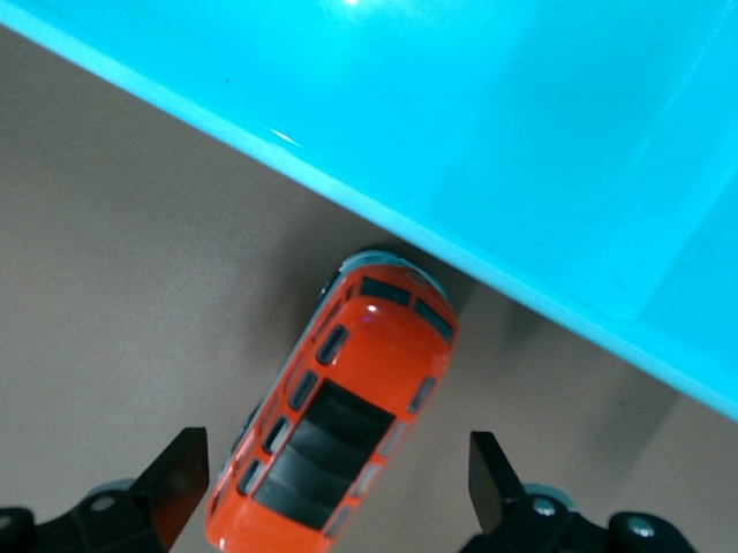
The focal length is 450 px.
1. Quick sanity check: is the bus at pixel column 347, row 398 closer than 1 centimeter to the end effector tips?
no
